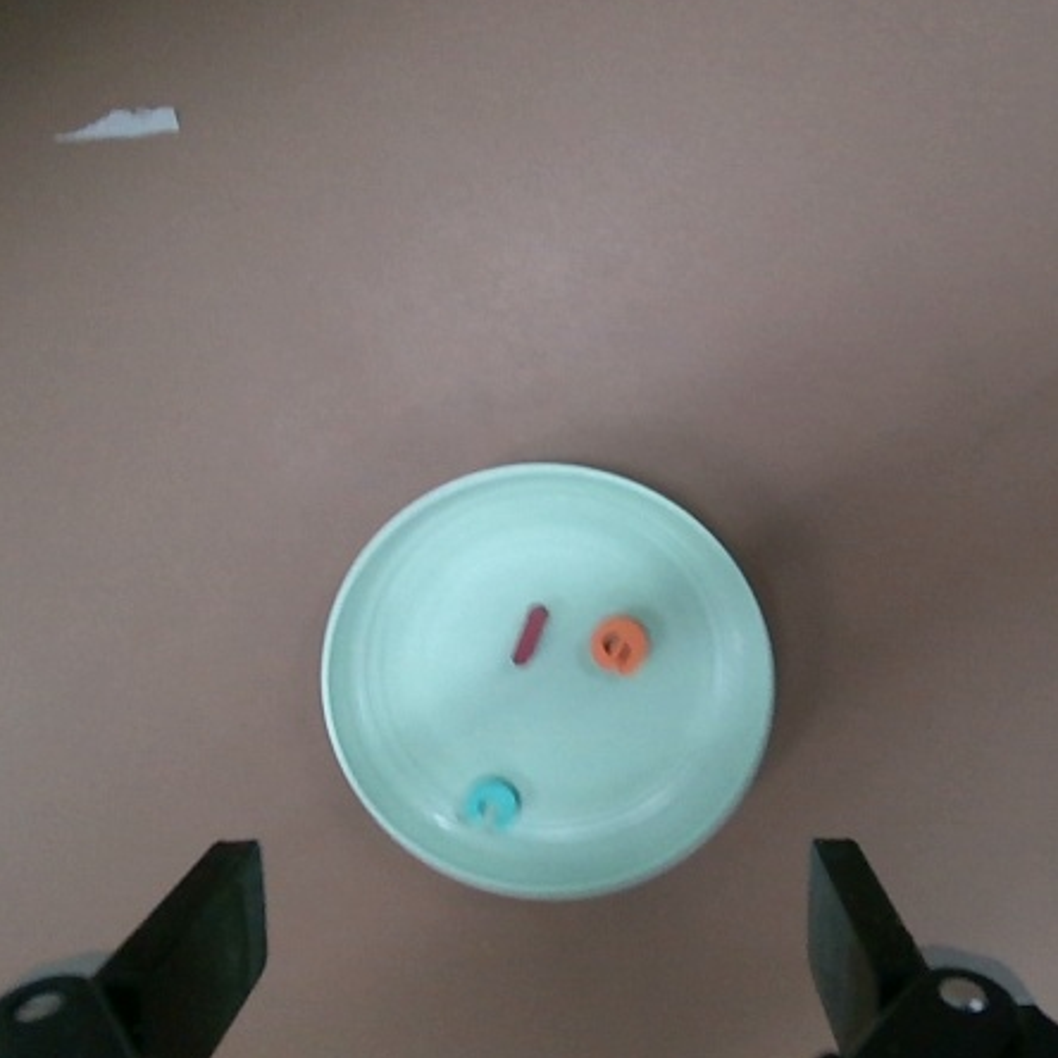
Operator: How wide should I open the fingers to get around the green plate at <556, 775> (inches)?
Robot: 7.7 inches
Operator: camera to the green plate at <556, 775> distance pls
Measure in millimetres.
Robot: 427 millimetres from the camera.
